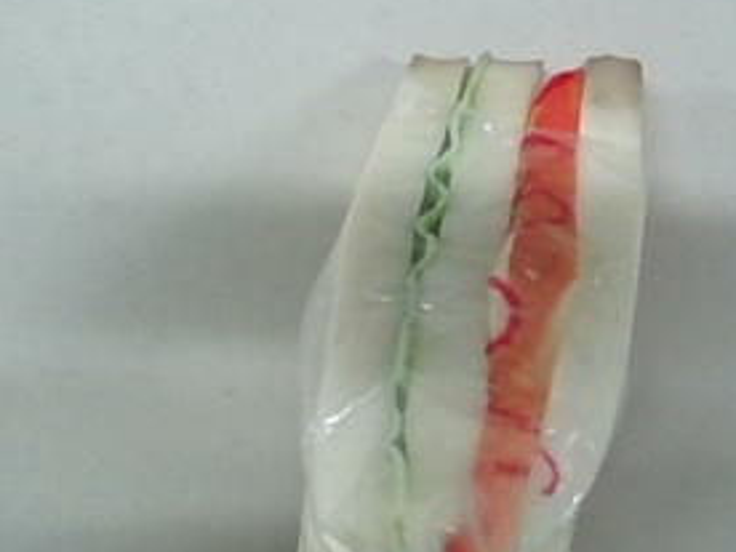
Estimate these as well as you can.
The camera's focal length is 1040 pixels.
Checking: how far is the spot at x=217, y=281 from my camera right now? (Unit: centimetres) 22.2
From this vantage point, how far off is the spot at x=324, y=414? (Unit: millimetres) 145
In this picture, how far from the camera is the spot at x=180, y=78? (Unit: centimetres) 21.4
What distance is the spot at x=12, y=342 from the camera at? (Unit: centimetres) 22.5
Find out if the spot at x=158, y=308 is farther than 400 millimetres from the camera no
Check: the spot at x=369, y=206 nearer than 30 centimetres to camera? yes
